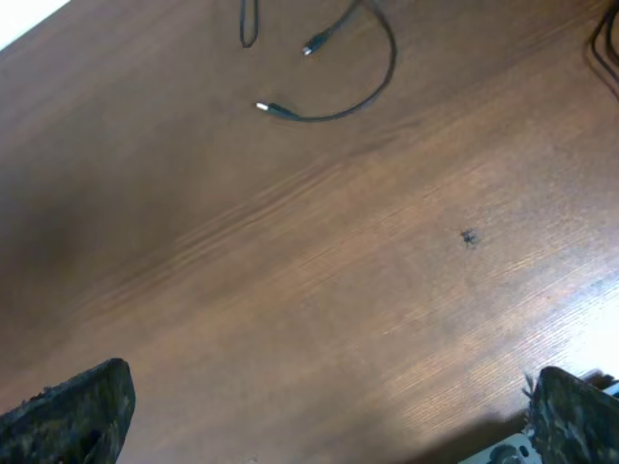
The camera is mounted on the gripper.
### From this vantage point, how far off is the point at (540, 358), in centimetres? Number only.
40.3

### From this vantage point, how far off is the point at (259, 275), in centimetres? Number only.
48.7

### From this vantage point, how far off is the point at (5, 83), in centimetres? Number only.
61.9

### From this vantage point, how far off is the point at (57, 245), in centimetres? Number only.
56.2

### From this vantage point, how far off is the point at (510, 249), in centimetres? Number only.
42.3

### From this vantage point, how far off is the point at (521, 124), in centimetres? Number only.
43.4

